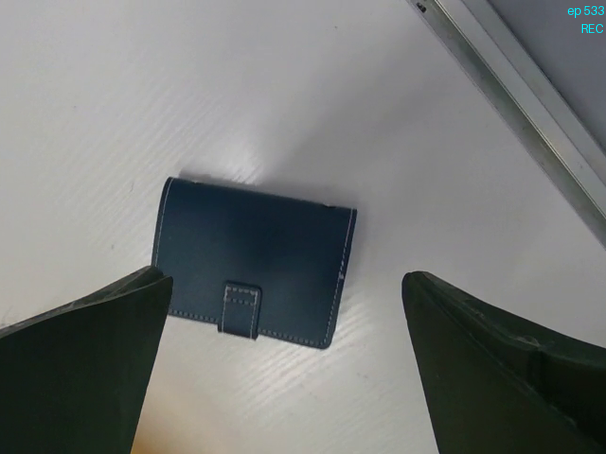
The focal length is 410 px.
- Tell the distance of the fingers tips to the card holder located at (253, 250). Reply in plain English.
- Distance from the fingertips to the card holder located at (253, 250): 7.2cm.
